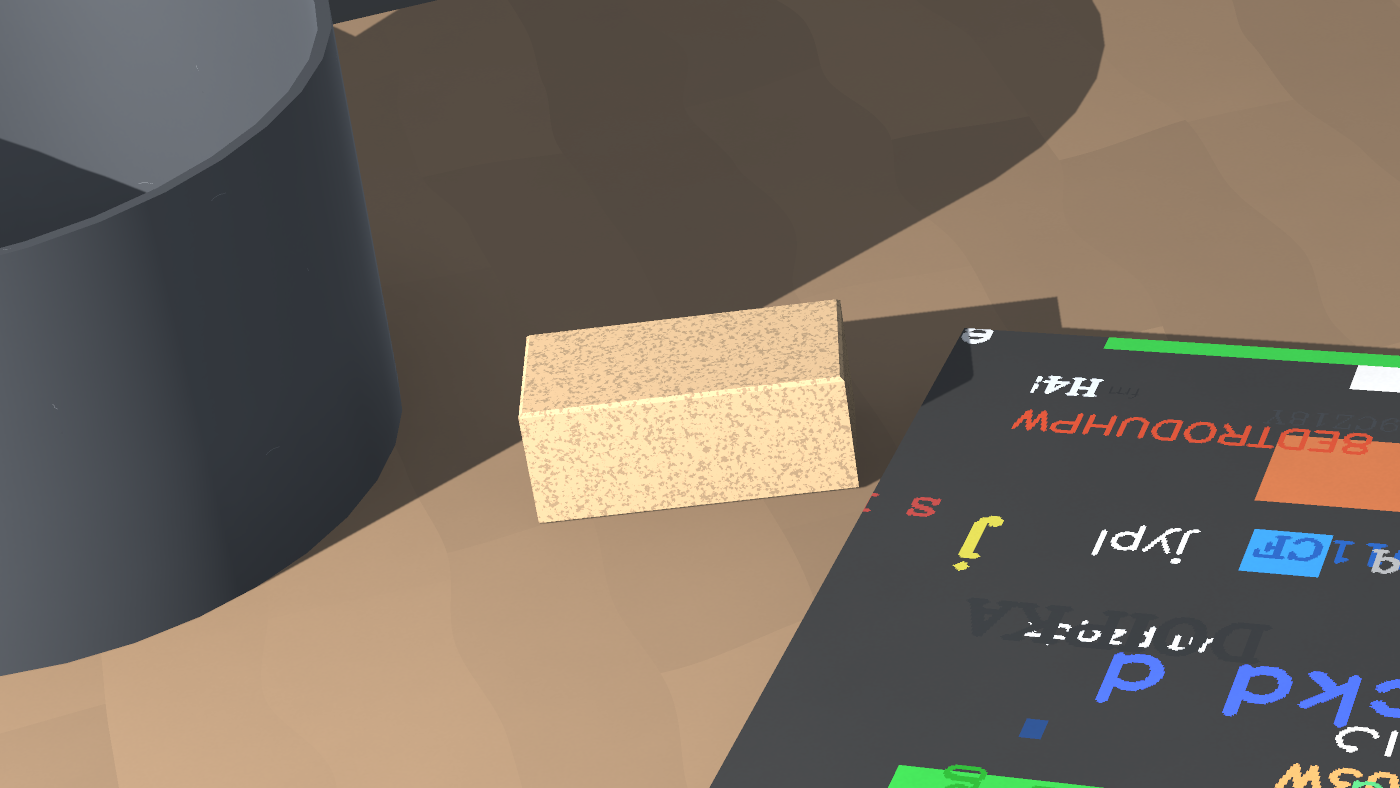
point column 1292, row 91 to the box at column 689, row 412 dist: 0.213 meters
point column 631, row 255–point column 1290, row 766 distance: 0.267 meters
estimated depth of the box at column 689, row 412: 0.729 meters
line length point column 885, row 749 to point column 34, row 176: 0.305 meters
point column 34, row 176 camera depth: 0.847 meters
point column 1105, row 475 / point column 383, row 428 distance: 0.164 meters
